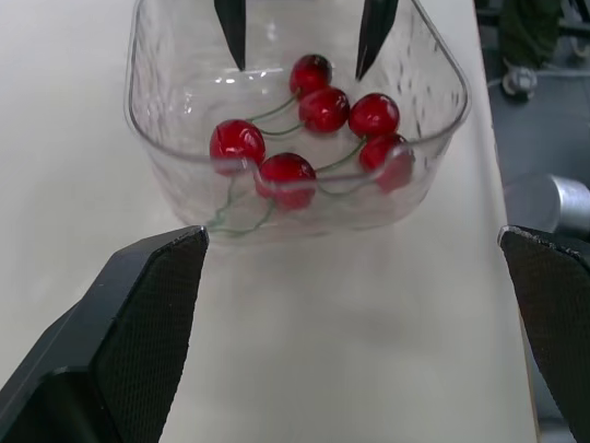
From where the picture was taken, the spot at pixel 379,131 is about 26 cm away.
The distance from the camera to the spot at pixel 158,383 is 7 cm.
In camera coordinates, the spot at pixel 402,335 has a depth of 21 cm.
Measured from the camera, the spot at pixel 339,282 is 22 cm away.
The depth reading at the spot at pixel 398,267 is 22 cm.
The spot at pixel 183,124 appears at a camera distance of 27 cm.
